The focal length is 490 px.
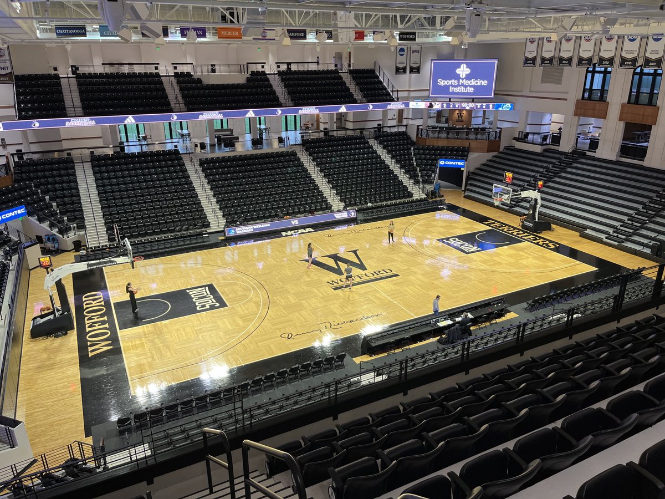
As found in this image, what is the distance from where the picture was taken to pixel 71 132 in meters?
28.3

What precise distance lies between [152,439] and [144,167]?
2116 cm

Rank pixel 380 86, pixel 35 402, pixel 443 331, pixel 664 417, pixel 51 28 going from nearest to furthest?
pixel 664 417
pixel 35 402
pixel 443 331
pixel 51 28
pixel 380 86

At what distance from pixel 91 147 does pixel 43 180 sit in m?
3.46

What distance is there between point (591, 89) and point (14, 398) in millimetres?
31209

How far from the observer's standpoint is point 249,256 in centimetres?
2127

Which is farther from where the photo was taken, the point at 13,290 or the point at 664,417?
the point at 13,290

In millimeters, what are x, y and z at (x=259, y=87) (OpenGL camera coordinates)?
(-4872, 10836, -32438)

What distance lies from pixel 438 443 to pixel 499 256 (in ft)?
50.0

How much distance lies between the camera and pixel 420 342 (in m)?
14.2

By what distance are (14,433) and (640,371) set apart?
1149 centimetres

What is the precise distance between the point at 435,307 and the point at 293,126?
26.2 meters

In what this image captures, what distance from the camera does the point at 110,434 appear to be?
10.6m

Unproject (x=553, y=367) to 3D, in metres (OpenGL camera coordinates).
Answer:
(4.40, -2.36, -9.67)

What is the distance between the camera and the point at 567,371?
29.5ft

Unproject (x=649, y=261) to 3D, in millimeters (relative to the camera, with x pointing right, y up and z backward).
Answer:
(12995, -511, -19875)

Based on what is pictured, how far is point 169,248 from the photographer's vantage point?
2223 cm

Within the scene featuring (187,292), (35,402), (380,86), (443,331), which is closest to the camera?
(35,402)

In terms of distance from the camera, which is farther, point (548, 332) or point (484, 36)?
point (484, 36)

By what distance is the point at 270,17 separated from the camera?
77.4 feet

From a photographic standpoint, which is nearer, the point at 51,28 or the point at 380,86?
the point at 51,28

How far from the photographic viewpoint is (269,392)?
11.7 m

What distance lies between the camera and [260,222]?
24578 millimetres
